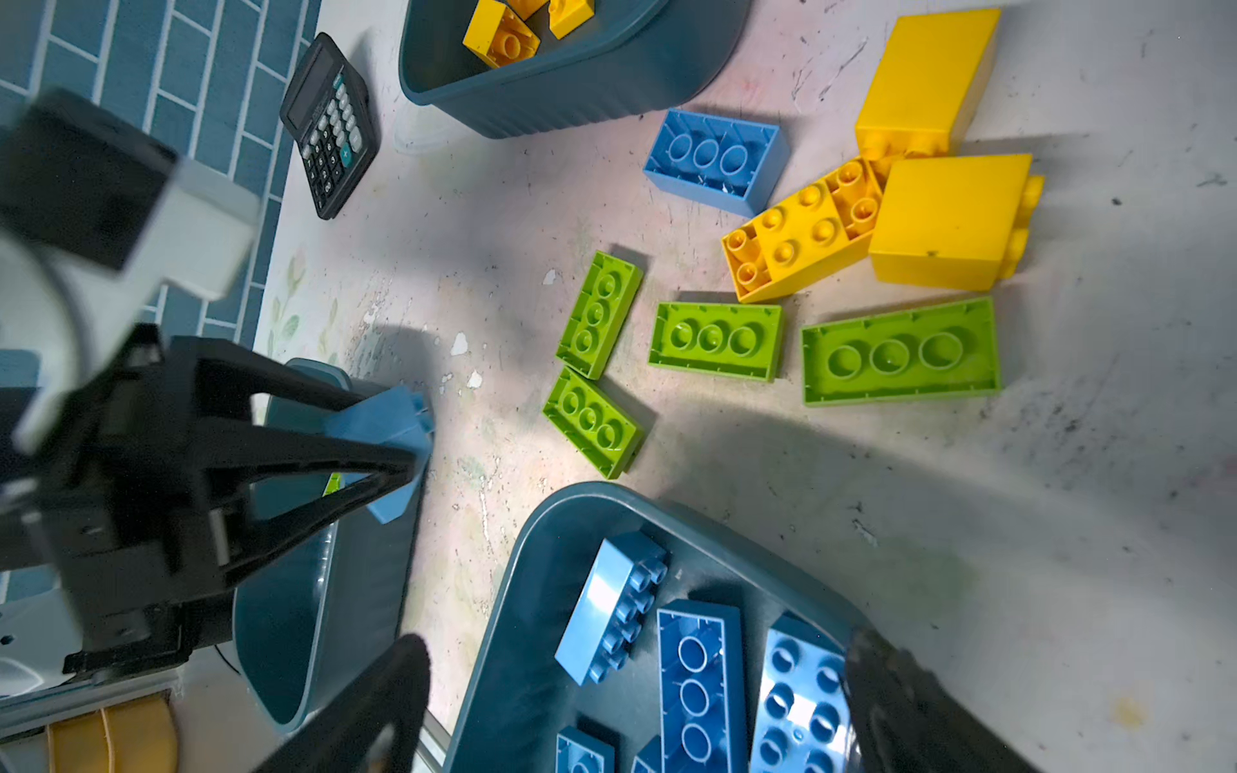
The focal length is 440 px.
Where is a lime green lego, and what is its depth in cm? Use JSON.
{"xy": [921, 352], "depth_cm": 16.0}
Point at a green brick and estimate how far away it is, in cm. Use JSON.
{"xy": [612, 283], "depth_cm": 25.0}
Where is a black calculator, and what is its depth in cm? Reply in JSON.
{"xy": [324, 114], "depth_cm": 48.8}
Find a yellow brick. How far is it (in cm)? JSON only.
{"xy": [960, 205], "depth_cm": 14.3}
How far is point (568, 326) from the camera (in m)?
0.260
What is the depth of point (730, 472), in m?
0.207
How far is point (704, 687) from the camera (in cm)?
17.5
